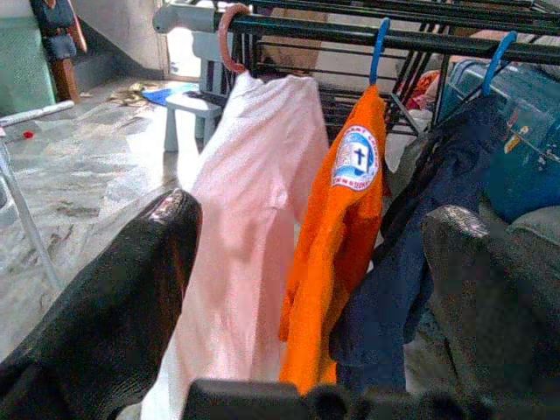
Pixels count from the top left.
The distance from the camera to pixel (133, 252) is 7 cm.
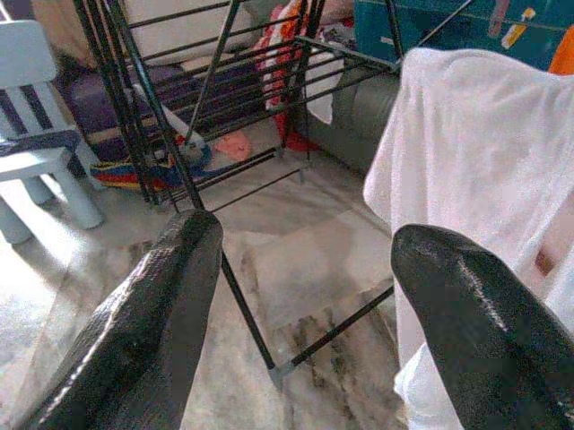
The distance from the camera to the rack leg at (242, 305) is 73 cm.
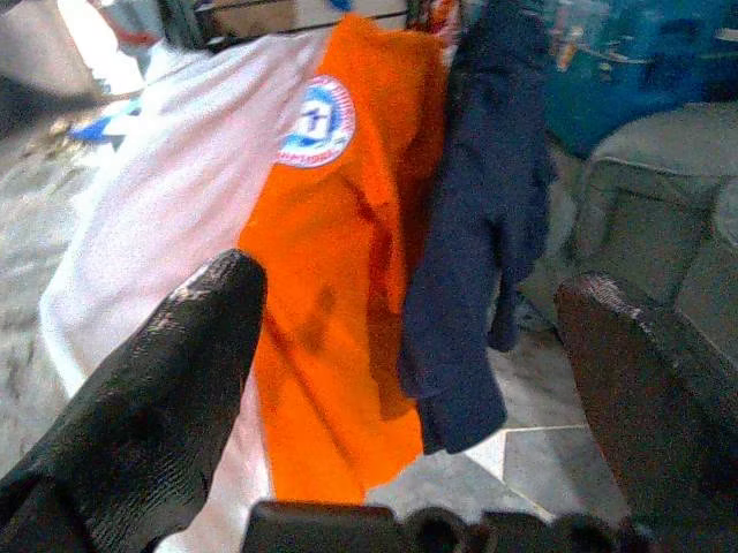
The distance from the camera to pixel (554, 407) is 92 cm.
